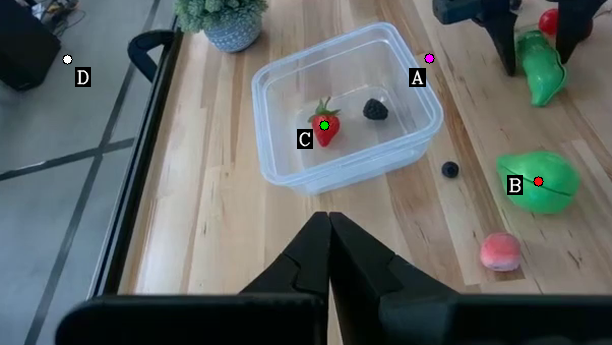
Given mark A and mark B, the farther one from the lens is mark A.
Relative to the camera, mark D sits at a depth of 311.0 cm.
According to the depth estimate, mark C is 35.7 cm from the camera.
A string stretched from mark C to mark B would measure 19.8 cm.
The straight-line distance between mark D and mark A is 377.1 cm.
